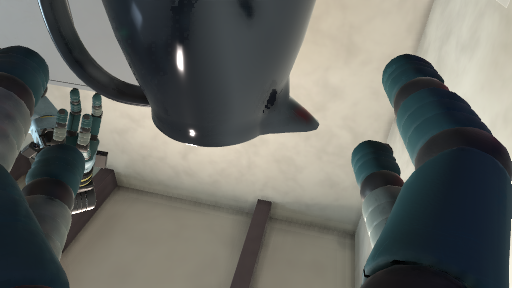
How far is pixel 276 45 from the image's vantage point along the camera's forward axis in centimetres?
17.9

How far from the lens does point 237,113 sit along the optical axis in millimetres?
204

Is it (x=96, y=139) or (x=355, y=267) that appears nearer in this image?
(x=96, y=139)

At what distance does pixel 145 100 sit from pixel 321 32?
61.92 inches

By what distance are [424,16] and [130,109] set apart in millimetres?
1728

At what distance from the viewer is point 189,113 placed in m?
0.201

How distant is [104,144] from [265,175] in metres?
1.166

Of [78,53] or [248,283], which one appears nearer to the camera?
[78,53]

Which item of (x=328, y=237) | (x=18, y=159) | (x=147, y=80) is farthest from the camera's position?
(x=18, y=159)

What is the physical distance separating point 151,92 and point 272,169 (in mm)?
2064

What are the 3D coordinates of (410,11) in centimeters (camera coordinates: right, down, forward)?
(68.4, -58.7, 154.5)

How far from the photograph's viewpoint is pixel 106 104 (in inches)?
88.67

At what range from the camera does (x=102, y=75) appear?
255mm

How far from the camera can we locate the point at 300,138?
81.23 inches

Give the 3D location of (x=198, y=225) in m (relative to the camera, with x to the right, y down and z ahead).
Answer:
(-0.398, 0.565, 2.417)

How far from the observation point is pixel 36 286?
0.152ft

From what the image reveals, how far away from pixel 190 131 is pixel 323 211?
2252mm

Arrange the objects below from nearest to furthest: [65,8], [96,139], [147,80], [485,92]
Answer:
[147,80], [65,8], [96,139], [485,92]

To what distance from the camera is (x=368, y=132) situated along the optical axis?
1938 mm

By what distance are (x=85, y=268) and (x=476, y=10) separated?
7.559 ft

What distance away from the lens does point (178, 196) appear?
260.9 centimetres

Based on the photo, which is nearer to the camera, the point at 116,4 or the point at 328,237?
the point at 116,4

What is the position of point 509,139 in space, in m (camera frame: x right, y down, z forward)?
(0.541, -0.010, 0.744)
